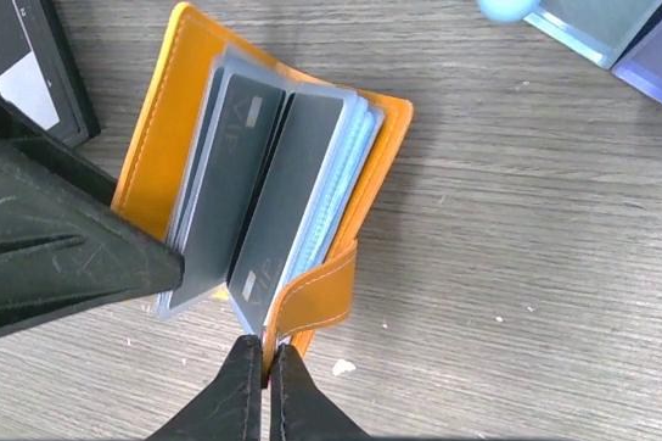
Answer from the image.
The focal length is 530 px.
The distance separating the grey card at (248, 102) from the fingertips is 83 millimetres.
Measured at the fingertips, my distance to the card holder at (313, 299) is 20 millimetres.
